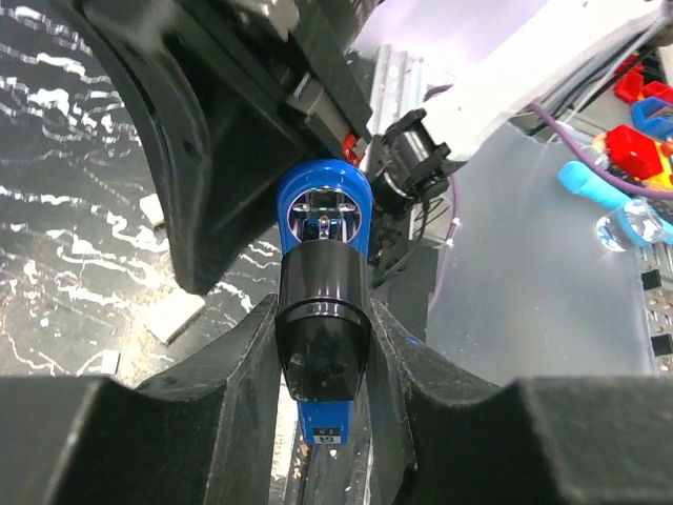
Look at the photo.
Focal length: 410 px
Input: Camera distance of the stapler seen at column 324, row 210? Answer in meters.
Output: 0.147 m
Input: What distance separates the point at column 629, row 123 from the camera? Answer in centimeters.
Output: 223.1 cm
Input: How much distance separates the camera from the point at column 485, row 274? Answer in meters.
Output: 0.569 m
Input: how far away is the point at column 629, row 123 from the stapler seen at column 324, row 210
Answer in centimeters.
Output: 275.1 cm
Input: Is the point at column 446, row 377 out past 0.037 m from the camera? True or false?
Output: true
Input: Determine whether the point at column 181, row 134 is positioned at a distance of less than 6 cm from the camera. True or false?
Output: false
